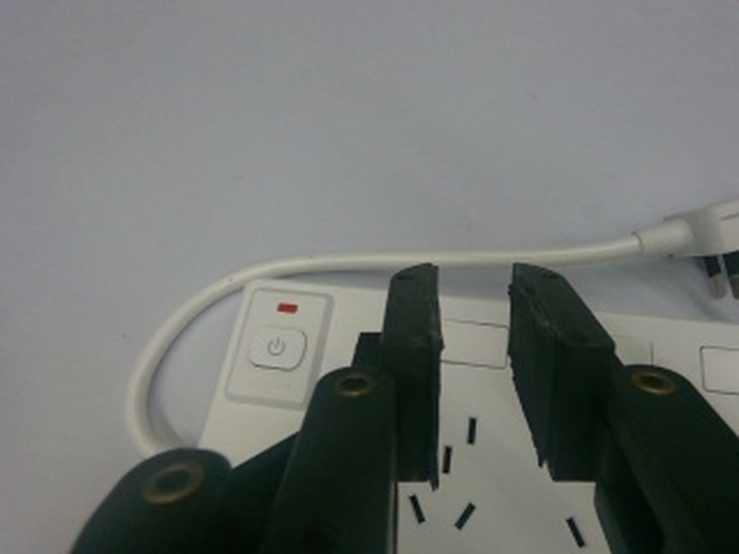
Prompt: To put a marker next to the plug on the side nearest the power button near (278, 345), should it go on the left or right of the plug in the photo?
Response: left

Prompt: As a diptych made by cutting this image in two, which panel omits the plug, left or right?
Response: left

Prompt: Scanning upward from the bottom edge of the image, which of the plug or the power button near (278, 345) do you hit last?
Response: the plug

Prompt: A curtain is lowered over the photo from its top edge. Which of the plug or the power button near (278, 345) gets covered first?
Response: the plug

